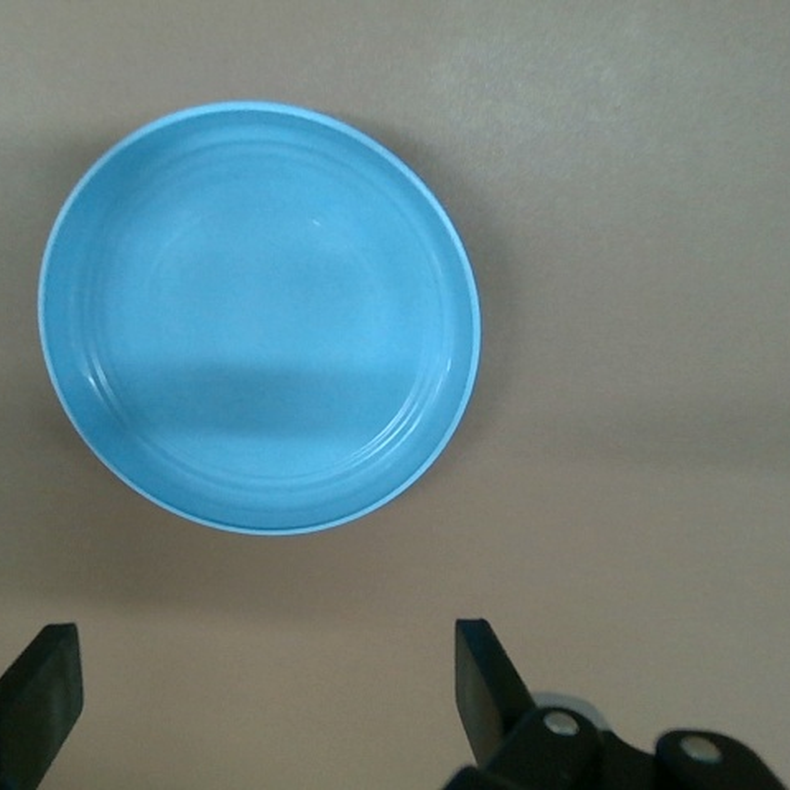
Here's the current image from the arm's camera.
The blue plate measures 19 centimeters across.
